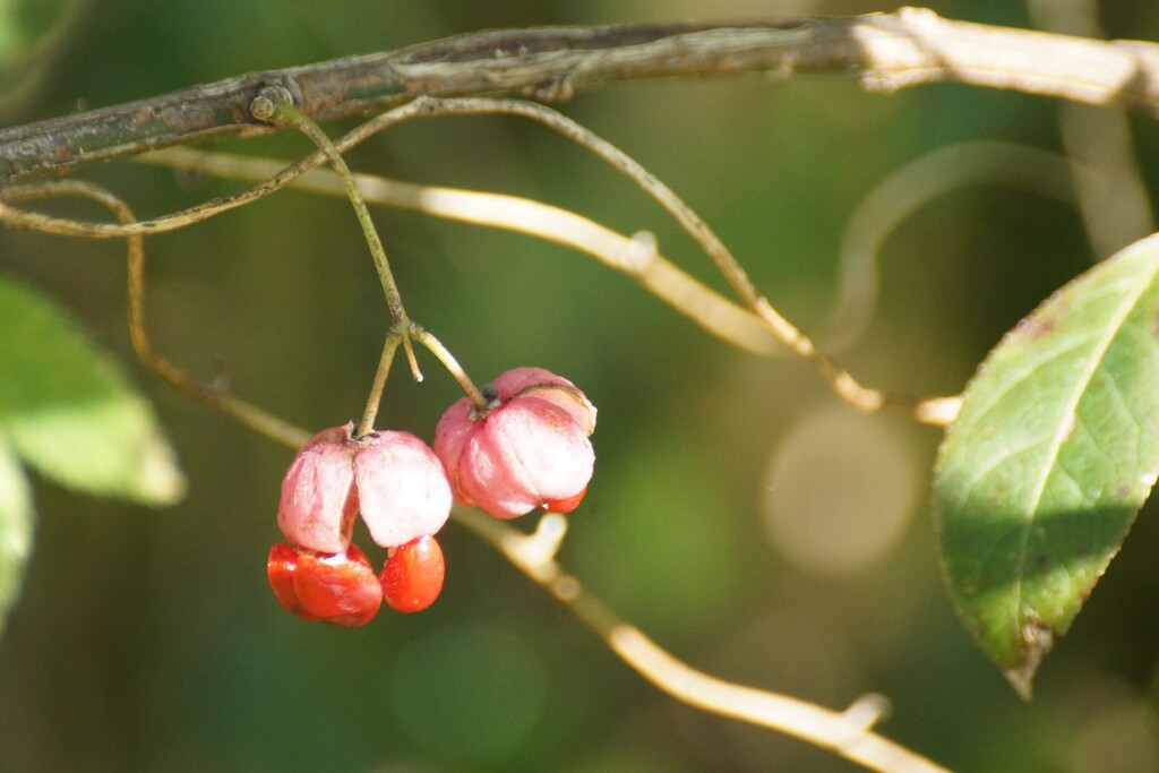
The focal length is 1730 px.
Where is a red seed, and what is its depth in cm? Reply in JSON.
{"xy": [413, 575], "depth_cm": 10.9}
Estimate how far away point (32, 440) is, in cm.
12.5
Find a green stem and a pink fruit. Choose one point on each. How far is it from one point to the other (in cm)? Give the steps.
Green stem: pixel (379, 381), depth ≈ 10.4 cm
Pink fruit: pixel (363, 487), depth ≈ 10.6 cm
Difference across the image ≈ 0.7 cm
Depth difference = 10.6 - 10.4 = 0.2 cm
Total distance = √(difference across the image² + depth difference²) = √(0.7² + 0.2²) = 0.7 cm
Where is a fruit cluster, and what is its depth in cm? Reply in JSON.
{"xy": [422, 495], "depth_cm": 10.6}
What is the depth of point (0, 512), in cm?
11.9
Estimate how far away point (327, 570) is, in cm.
10.8
